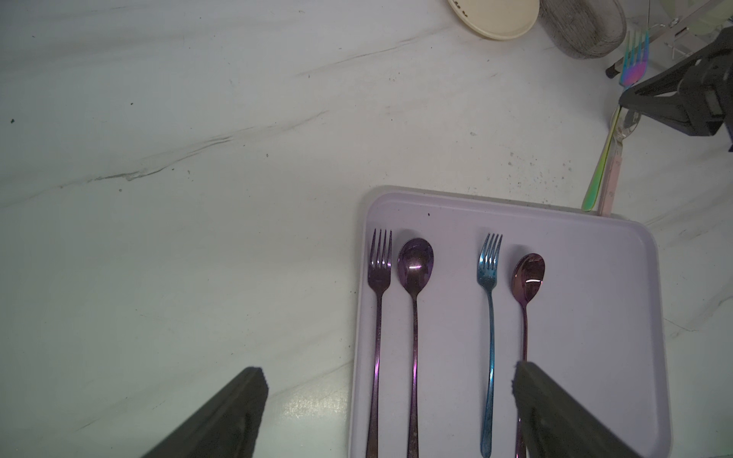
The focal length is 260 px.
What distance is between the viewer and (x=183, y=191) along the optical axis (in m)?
0.241

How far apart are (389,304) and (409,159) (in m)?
0.153

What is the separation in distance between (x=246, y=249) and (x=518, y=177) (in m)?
0.324

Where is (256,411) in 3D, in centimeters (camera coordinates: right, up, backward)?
(-4.0, -6.0, -8.9)

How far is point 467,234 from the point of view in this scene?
29.3 centimetres

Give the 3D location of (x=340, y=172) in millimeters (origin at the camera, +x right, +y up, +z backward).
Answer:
(-34, 56, -276)

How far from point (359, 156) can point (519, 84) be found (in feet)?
0.813

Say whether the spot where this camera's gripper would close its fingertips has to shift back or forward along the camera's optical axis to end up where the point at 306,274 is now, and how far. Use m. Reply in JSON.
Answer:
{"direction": "forward", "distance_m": 0.157}

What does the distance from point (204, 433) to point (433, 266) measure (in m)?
0.240

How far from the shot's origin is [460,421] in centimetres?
26.1

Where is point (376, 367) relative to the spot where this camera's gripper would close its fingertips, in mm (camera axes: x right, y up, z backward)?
(4, -75, -151)

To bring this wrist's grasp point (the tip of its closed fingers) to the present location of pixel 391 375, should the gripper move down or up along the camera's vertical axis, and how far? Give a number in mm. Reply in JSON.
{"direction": "down", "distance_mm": 86}

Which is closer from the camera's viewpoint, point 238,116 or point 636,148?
point 238,116

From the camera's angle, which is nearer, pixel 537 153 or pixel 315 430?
pixel 315 430

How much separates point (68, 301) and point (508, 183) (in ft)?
1.468

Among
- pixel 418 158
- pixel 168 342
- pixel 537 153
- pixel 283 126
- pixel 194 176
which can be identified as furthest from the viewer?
pixel 537 153

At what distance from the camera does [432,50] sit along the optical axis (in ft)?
1.069

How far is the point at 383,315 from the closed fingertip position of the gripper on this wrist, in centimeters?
16.8

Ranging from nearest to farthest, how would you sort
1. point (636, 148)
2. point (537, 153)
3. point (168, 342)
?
point (168, 342), point (537, 153), point (636, 148)

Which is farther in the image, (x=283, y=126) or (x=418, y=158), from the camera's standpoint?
(x=418, y=158)

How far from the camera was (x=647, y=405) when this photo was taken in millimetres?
315

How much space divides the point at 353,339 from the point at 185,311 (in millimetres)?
153

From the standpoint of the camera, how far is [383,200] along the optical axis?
27.9 cm

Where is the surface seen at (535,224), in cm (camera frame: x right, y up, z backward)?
(20.1, 0.4, -31.5)

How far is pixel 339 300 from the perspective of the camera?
0.255 m

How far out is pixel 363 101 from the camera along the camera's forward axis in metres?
0.295

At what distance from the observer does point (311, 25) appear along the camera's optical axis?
29.6 centimetres
